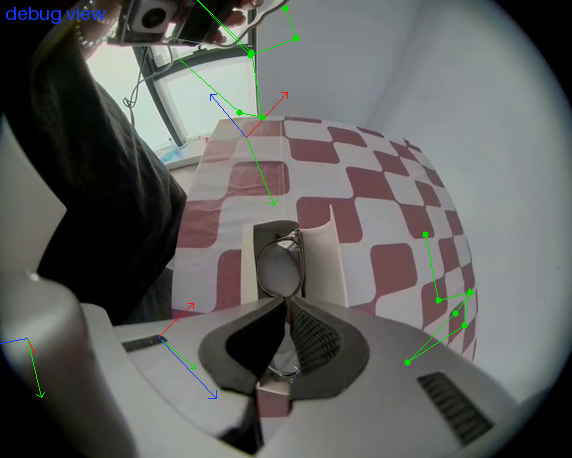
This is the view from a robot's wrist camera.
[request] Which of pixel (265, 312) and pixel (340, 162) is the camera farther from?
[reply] pixel (340, 162)
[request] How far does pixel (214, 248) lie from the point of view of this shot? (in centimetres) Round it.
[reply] 14 cm
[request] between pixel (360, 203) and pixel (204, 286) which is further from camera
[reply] pixel (360, 203)
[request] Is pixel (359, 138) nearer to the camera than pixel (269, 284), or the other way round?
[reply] pixel (269, 284)
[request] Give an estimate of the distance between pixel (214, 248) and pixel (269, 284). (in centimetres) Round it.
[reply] 8 cm
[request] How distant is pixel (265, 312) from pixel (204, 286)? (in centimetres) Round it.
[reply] 9 cm
